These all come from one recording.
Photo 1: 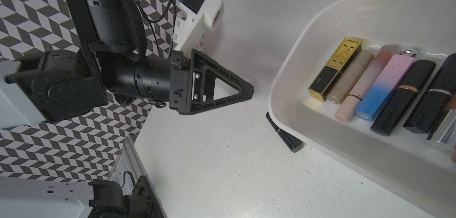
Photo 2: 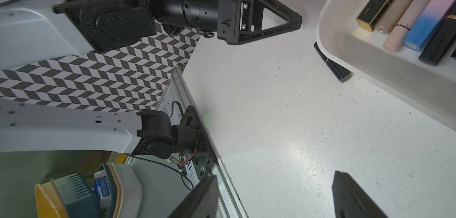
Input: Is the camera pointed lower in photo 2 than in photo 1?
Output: Yes.
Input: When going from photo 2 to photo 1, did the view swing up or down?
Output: Up.
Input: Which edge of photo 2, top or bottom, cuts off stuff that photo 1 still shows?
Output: Top.
